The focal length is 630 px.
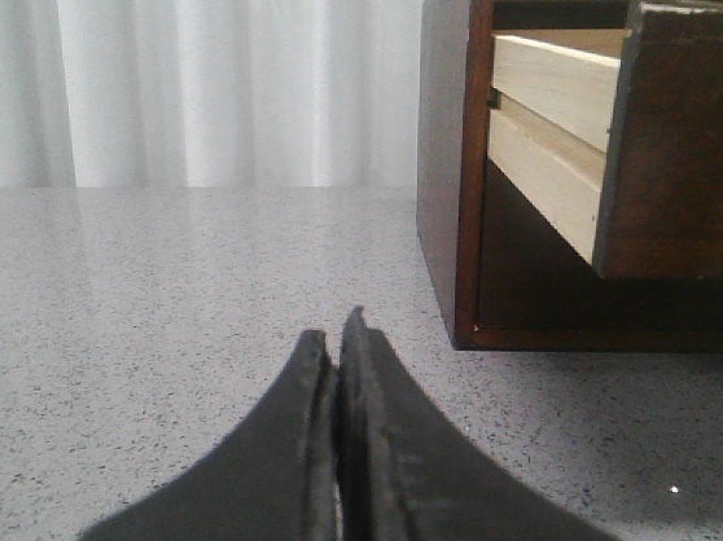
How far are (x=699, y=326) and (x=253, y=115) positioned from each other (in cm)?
55.2

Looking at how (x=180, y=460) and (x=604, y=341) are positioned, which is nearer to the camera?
(x=180, y=460)

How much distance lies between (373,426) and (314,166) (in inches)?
28.41

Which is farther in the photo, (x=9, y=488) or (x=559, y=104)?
(x=9, y=488)

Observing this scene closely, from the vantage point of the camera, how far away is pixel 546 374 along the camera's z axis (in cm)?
35.3

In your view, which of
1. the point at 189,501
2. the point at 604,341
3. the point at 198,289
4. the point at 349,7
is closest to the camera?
the point at 189,501

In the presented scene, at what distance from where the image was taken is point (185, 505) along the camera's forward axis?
64 mm

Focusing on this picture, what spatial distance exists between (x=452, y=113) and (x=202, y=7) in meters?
0.46

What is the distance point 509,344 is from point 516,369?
0.068ft

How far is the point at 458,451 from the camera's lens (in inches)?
3.13

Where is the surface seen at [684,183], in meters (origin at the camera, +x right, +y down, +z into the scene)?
(0.089, -0.024, 0.178)

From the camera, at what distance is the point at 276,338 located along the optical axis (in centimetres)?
39.5

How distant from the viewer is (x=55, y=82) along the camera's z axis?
74.6 centimetres

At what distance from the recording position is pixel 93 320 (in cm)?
42.0

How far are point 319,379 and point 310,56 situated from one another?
0.69 metres

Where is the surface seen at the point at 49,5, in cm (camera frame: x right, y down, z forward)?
(-35.9, -30.5, 71.2)

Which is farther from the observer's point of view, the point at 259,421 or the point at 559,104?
the point at 559,104

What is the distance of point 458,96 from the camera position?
1.149 ft

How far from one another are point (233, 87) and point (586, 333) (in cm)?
53.2

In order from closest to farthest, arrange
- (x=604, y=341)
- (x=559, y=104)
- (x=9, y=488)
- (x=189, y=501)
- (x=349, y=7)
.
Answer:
(x=189, y=501) < (x=559, y=104) < (x=9, y=488) < (x=604, y=341) < (x=349, y=7)

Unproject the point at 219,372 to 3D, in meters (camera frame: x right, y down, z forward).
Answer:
(-0.079, 0.056, 0.356)

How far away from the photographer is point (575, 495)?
0.873 ft

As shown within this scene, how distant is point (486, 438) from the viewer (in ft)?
0.99
